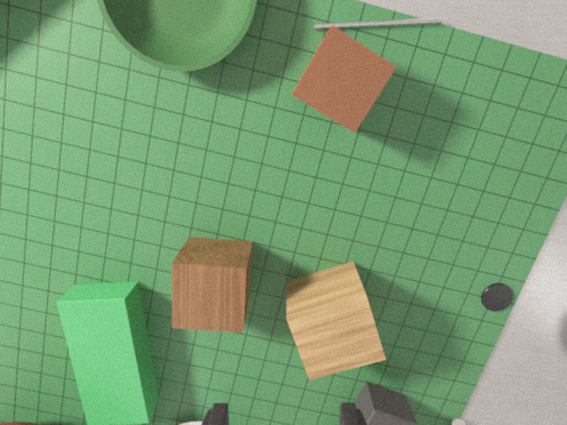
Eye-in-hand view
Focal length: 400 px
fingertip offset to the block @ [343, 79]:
Right: 29 millimeters, up: 108 millimeters, forward: 103 millimeters.
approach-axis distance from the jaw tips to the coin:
138 millimeters.
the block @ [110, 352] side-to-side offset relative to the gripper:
Left: 114 millimeters.
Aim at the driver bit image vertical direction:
Up.
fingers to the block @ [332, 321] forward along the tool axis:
94 millimeters.
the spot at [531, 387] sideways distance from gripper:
Right: 185 millimeters.
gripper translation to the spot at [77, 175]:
Left: 130 millimeters, up: 52 millimeters, forward: 142 millimeters.
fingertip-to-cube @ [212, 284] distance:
108 millimeters.
